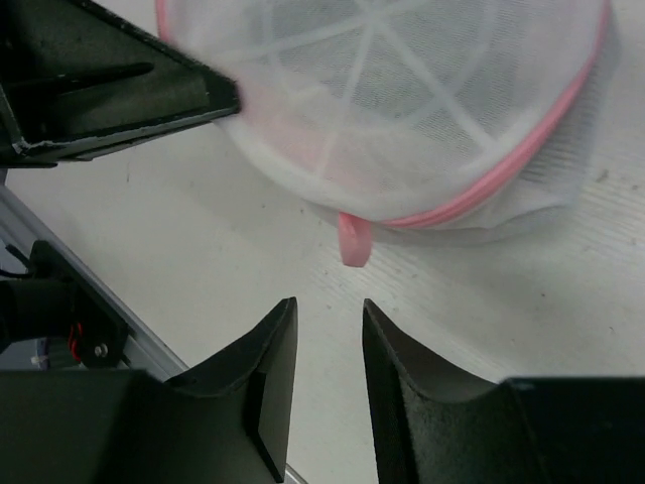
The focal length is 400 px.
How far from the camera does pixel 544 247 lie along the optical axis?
21.4cm

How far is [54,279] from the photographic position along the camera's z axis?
42.6cm

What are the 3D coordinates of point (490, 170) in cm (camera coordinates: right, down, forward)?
(5.7, -2.7, 14.0)

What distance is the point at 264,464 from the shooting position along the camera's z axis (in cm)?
7.7

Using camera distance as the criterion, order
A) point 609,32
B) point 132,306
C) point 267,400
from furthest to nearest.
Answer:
point 132,306 > point 609,32 > point 267,400

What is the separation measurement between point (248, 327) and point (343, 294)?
0.091 meters

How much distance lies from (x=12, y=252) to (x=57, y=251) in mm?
55

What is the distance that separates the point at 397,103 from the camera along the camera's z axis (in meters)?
0.151

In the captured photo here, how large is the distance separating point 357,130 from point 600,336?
163 millimetres

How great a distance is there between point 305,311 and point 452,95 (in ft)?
0.617

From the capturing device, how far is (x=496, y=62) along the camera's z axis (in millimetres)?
146

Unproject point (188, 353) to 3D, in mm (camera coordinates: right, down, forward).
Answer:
(-127, 94, 353)

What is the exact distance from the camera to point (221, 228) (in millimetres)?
334

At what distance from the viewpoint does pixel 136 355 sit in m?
0.385

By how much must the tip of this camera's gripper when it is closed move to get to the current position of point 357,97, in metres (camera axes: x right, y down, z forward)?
(0.012, -0.077, 0.004)

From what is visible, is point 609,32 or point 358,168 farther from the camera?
point 609,32

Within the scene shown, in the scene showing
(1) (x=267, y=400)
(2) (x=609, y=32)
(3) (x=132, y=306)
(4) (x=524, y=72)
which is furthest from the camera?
(3) (x=132, y=306)

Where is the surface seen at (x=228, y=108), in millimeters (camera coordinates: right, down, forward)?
(-42, -58, 163)

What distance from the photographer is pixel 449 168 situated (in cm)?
14.5

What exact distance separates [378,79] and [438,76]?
23mm

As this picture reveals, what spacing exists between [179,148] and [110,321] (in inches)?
7.25

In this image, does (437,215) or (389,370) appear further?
(437,215)

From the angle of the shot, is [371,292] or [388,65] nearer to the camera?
[388,65]

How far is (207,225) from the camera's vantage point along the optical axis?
34.3cm

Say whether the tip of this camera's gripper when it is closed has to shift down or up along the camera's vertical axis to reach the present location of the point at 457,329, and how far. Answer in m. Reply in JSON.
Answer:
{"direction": "down", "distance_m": 0.030}

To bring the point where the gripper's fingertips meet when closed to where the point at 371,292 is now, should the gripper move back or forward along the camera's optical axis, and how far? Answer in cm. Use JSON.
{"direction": "forward", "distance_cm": 11.6}

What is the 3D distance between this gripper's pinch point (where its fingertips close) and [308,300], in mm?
143
